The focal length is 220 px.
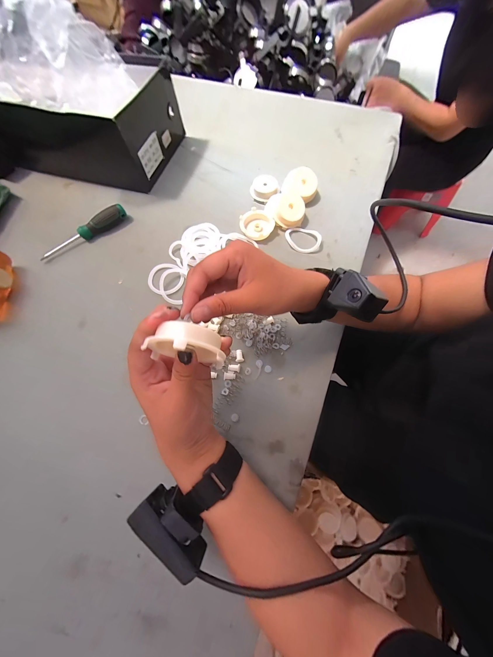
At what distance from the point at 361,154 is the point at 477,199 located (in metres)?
1.54

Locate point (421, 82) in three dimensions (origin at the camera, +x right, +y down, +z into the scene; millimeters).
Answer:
(1201, -1690, 1516)

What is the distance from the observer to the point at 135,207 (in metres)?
0.42

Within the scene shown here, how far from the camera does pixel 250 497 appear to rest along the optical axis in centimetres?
20.6

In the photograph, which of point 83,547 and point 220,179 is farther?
point 220,179

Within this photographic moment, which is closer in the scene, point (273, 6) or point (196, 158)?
point (196, 158)

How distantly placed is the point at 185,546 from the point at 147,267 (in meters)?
0.36

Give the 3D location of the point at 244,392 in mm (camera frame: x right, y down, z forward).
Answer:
(-3, 84, 291)

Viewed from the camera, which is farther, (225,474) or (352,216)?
(352,216)

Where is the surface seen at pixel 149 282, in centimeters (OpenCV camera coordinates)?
(-15.6, -7.4, 35.5)

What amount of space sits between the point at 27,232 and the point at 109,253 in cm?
17.5

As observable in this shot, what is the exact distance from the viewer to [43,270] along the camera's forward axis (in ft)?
1.22

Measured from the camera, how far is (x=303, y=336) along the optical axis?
31.4 cm

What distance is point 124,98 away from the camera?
1.256 ft

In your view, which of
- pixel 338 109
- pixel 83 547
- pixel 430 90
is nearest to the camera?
pixel 83 547

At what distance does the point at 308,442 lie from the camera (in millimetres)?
273

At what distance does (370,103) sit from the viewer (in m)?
0.81

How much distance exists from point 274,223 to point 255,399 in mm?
285

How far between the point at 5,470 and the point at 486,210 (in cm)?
232.1

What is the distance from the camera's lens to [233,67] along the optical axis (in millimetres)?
668

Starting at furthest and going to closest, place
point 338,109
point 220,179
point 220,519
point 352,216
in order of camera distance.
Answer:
point 338,109 > point 220,179 > point 352,216 > point 220,519

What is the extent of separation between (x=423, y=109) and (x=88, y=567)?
1.31 m

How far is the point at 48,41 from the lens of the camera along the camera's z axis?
27.9cm
